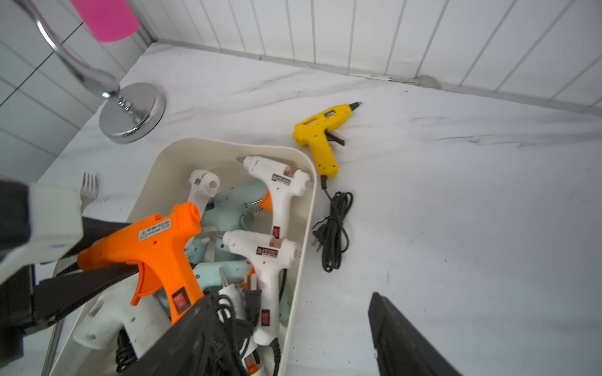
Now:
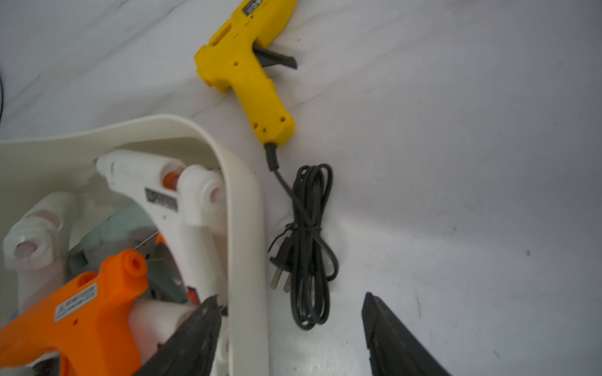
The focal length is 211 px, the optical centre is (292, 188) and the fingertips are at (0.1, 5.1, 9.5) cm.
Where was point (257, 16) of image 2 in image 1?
[330, 118]
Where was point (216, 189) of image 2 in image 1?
[307, 181]
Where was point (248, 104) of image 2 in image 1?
[317, 155]
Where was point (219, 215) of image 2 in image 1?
[304, 194]
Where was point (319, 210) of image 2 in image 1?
[343, 214]
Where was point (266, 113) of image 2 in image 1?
[326, 161]
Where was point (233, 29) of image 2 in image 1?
[317, 121]
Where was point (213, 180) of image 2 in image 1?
[308, 178]
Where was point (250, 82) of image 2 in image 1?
[321, 145]
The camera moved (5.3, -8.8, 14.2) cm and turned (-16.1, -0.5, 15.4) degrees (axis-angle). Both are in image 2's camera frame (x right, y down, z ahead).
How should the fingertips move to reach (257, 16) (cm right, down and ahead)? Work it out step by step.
Same point in image 1: (330, 118)
Lens distortion: small, but non-square pixels can throw off triangulation
Depth ≈ 17.4 cm
Right of the camera ≈ -2.9 cm
Down from the camera ≈ -13.3 cm
From the fingertips = (right, down, depth) - fingertips = (-2.9, -13.3, 17.4) - (0.1, 5.1, 9.5) = (-3.0, -18.4, 7.9) cm
If I closed now, would that point be between the fingertips? no
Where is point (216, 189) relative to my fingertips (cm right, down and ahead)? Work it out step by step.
Same point in image 1: (307, 181)
Lens distortion: small
With the camera's turn undone = (307, 181) rotated by (16.1, 0.5, -15.4) degrees = (299, 116)
Disparity in x = 299 - 216 = 83 px
Pixels from centre = 299 - 292 = 7 px
Depth = (focal length · move right - pixels from centre · move ahead) / disparity = (211 · 5.3 - 7 · 14.2) / 83 = (1118.3 - 99.4) / 83 = 1018.9 / 83 = 12.3 cm
Right of the camera = (x - centre x) · depth / focal length = (216 - 292) · 12.3 / 211 = -4.4 cm
Down from the camera = (y - centre y) · depth / focal length = (189 - 188) · 12.3 / 211 = 0.1 cm
From the fingertips = (right, down, depth) - fingertips = (-4.4, 0.1, 12.3) - (0.1, 5.1, 9.5) = (-4.5, -5.0, 2.8) cm
If I closed now, would that point be between the fingertips? no
